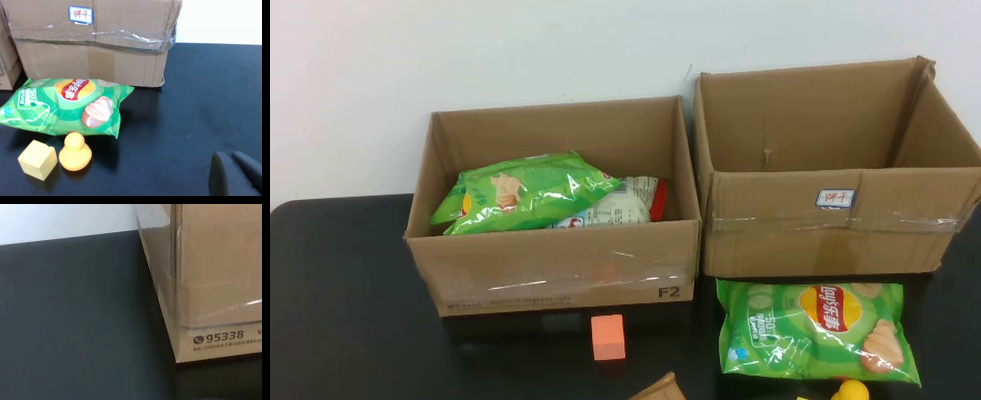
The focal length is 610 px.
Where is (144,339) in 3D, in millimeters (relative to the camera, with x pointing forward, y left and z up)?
(521, -12, -32)

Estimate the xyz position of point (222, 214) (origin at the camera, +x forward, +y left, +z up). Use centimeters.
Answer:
(40.7, -6.0, 5.7)

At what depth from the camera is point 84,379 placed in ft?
1.585

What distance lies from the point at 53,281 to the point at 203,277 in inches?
8.06

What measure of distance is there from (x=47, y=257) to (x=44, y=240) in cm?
3.6

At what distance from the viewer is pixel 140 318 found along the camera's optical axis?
1.787 feet

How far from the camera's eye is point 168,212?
424 mm

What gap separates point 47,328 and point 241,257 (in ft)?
0.635

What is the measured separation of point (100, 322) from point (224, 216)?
0.581 ft

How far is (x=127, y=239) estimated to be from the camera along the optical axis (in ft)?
2.149

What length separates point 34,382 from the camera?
48.3 centimetres

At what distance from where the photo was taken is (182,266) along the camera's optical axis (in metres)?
0.430

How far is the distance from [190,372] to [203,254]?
0.108 m

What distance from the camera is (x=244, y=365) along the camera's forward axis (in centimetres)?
48.9

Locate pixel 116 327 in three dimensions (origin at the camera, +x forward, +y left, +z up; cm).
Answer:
(53.6, 1.3, -2.2)

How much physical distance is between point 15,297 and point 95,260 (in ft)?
0.311

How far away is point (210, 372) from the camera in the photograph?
1.590 ft

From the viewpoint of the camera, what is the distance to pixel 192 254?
0.423 metres
